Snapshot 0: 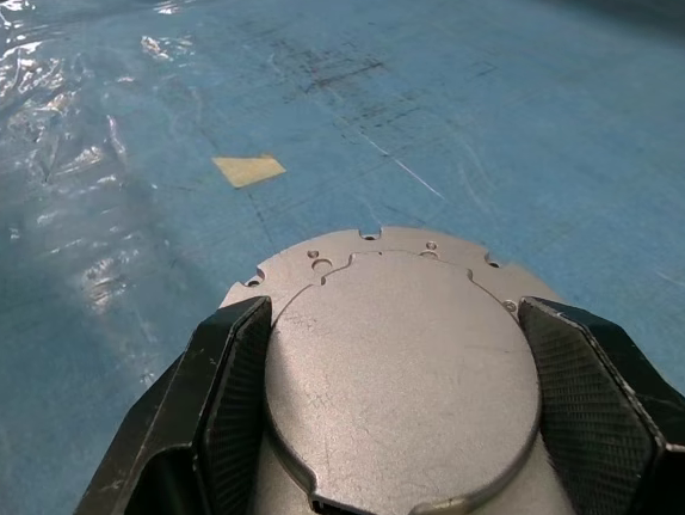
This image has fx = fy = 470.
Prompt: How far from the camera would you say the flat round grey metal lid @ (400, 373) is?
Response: 89mm

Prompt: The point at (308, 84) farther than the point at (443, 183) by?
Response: 66mm

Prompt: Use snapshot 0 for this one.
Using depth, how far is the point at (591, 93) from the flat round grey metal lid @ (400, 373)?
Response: 235mm

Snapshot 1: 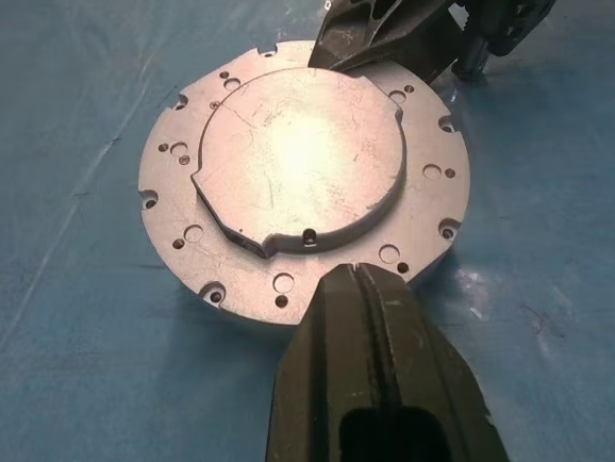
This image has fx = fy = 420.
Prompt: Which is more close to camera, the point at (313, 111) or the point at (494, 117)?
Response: The point at (313, 111)

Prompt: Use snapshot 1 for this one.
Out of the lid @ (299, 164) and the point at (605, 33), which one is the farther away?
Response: The point at (605, 33)

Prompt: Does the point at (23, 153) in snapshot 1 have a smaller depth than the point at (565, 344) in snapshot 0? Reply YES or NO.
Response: NO

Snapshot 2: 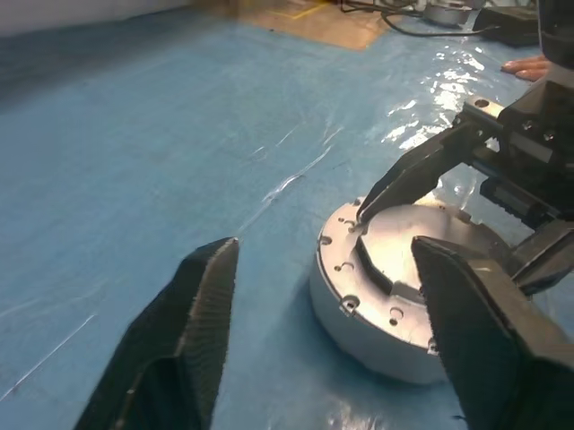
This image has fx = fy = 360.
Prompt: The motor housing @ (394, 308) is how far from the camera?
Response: 141mm

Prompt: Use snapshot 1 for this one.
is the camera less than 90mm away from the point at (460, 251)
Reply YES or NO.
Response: NO

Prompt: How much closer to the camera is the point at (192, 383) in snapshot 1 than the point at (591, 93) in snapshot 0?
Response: 136mm

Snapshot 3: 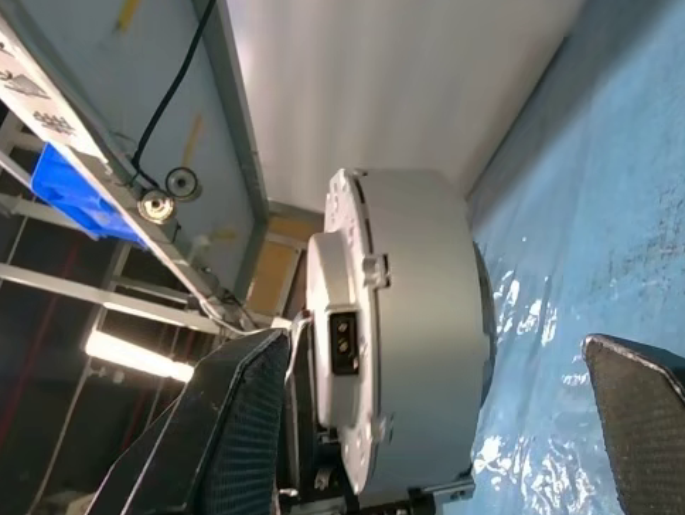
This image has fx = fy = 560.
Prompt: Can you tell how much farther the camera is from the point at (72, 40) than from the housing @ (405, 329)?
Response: 366mm

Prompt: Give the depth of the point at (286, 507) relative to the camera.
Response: 179mm

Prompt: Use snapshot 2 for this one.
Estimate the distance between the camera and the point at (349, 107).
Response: 359mm

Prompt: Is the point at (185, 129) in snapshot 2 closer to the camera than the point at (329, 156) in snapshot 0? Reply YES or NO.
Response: NO

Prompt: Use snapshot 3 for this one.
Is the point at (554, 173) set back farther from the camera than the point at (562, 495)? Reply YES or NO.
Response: YES

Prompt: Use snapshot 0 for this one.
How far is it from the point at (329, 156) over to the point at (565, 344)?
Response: 157mm

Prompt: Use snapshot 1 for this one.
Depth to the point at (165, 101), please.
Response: 210mm

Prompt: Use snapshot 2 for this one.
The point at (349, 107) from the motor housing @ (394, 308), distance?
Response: 265mm

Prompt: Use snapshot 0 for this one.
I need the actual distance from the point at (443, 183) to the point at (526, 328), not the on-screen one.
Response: 114mm

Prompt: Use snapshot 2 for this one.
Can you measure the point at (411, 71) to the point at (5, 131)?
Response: 455mm

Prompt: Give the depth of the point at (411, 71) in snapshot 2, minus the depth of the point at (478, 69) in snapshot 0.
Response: 193mm

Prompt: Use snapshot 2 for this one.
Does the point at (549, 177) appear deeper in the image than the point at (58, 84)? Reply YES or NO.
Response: NO

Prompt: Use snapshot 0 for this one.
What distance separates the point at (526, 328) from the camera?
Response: 99mm

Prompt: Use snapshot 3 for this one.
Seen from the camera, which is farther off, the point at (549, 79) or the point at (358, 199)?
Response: The point at (549, 79)

